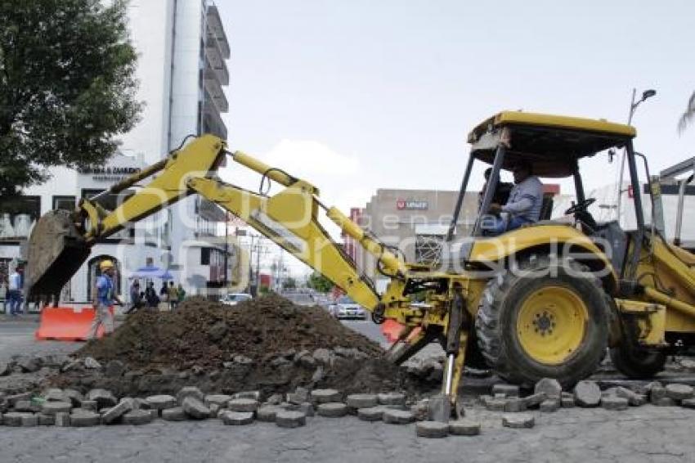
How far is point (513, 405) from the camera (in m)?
6.766
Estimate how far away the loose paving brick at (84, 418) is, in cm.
645.7
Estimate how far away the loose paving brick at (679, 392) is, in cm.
710.2
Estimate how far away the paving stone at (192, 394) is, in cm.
713.3
